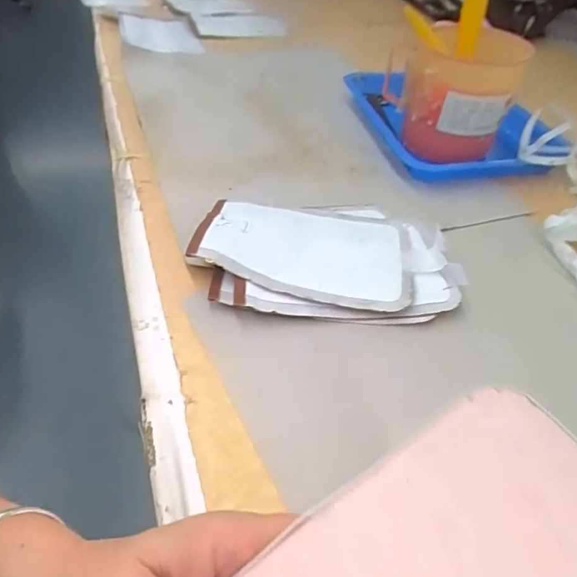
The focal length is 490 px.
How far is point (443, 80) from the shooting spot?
50.8 cm

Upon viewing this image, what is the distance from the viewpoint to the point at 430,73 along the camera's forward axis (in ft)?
1.678

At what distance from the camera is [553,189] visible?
0.540m

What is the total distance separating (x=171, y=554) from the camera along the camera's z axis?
0.173 meters

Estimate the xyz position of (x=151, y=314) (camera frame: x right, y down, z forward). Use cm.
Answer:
(-10.6, 2.0, 37.7)

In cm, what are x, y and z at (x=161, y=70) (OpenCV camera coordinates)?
(-18.4, -31.7, 70.4)

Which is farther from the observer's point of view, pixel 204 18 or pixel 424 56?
pixel 204 18

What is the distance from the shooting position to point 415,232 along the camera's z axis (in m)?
0.460

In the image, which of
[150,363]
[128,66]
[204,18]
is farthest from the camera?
[204,18]

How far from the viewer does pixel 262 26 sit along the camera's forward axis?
3.261 feet

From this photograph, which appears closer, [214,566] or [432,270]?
[214,566]

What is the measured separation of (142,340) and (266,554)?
0.220 metres

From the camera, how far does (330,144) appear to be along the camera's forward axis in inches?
22.86

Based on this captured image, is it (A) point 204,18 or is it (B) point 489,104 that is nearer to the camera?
(B) point 489,104

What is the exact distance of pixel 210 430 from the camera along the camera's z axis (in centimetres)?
31.1

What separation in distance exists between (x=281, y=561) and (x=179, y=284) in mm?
276

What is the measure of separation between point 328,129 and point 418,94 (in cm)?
12.1

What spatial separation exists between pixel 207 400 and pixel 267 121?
0.419m

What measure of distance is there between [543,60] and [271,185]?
77.2cm

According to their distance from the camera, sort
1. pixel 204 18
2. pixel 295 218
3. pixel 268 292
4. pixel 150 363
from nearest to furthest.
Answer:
1. pixel 150 363
2. pixel 268 292
3. pixel 295 218
4. pixel 204 18

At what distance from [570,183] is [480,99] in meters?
0.135

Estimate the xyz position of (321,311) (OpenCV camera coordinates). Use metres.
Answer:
(0.026, 0.018, 0.383)

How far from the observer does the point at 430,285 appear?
1.313ft
